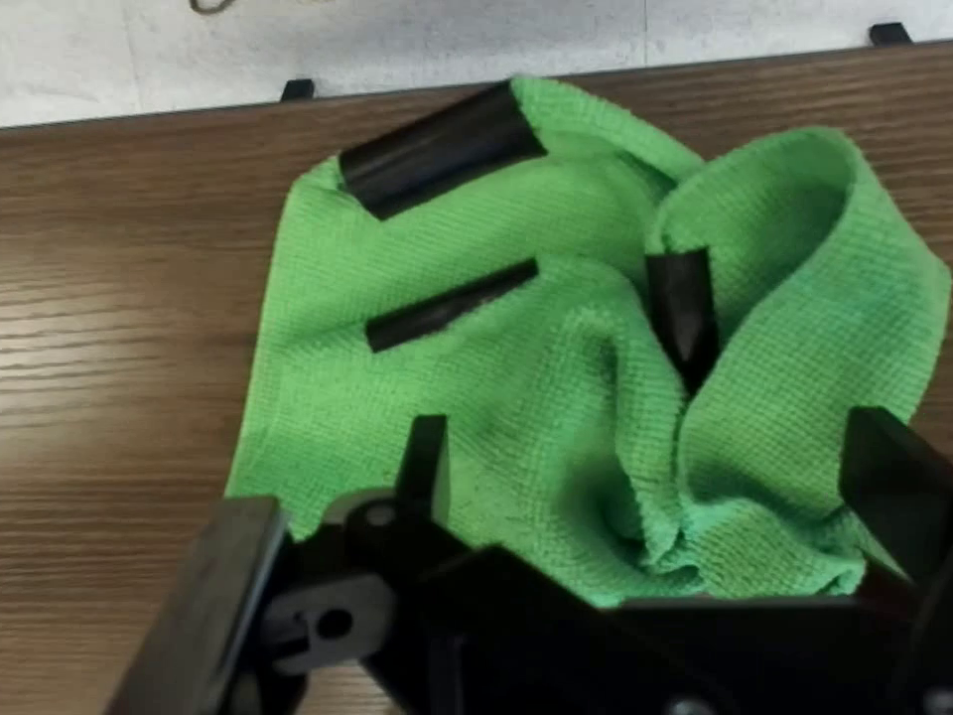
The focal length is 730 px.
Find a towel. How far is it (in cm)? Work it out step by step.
Pixel: (487, 237)
Edge pixels: (268, 279), (916, 407)
Apparent size = √((916 − 268)² + (407 − 279)²) = 661 px
True size ≈ 18.3 cm
Depth = focal length × true size / apparent size = 730 × 18.3 / 661 = 20.2 cm
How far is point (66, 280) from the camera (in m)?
0.231
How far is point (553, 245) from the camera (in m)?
0.213
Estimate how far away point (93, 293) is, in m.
0.232
